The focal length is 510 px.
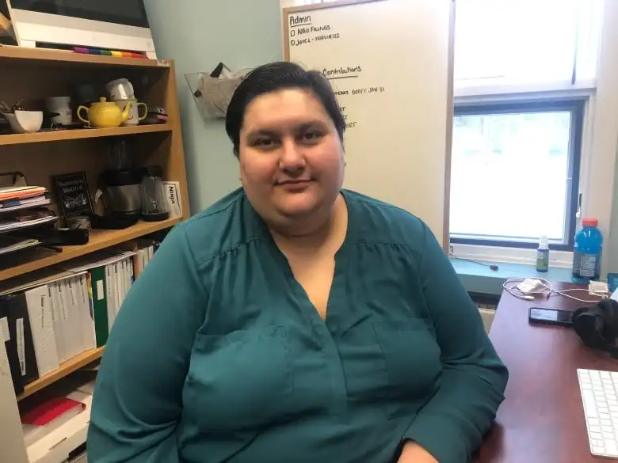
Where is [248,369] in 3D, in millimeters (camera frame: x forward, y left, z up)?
(916, 109, -248)

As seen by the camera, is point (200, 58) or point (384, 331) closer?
point (384, 331)

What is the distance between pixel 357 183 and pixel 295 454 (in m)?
1.18

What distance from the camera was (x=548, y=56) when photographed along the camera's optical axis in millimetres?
1853

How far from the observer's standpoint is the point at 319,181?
1012 millimetres

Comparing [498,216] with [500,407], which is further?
[498,216]

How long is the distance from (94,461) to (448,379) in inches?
27.5

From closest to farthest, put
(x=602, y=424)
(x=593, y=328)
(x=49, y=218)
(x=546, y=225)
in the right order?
1. (x=602, y=424)
2. (x=593, y=328)
3. (x=49, y=218)
4. (x=546, y=225)

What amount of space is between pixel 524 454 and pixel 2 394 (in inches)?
51.6

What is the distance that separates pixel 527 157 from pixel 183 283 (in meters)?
1.54

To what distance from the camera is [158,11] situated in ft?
7.26

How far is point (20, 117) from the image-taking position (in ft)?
5.04

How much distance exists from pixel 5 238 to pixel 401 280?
1180mm

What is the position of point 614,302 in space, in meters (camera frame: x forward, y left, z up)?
(1.25, -0.75, -0.18)

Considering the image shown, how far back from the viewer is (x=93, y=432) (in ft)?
3.12

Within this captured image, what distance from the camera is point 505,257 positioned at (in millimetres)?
2031

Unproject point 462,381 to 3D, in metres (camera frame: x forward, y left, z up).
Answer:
(1.02, -0.31, -0.30)

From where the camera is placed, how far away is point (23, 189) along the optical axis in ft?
4.91

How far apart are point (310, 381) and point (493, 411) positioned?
360 millimetres

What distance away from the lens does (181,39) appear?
2.21 metres

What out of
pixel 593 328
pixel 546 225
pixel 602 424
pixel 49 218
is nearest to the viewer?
pixel 602 424

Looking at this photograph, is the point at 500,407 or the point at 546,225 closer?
the point at 500,407

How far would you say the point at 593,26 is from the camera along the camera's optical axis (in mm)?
1755
